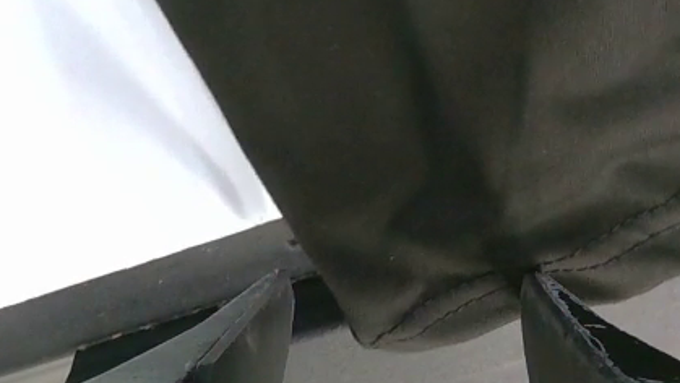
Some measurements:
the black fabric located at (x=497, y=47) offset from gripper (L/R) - 2 cm right
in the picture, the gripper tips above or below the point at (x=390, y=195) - below
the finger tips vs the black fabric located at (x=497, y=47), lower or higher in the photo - lower
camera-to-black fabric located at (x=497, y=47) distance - 13 cm
